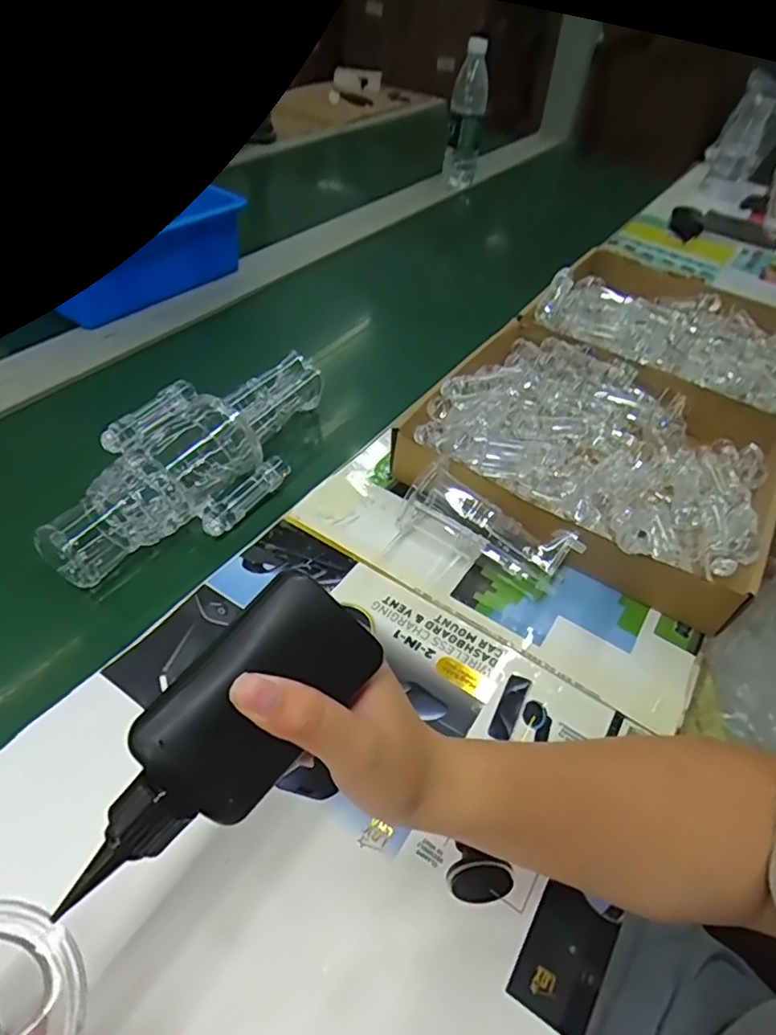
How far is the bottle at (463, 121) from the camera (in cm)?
115.3
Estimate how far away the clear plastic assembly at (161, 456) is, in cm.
51.6
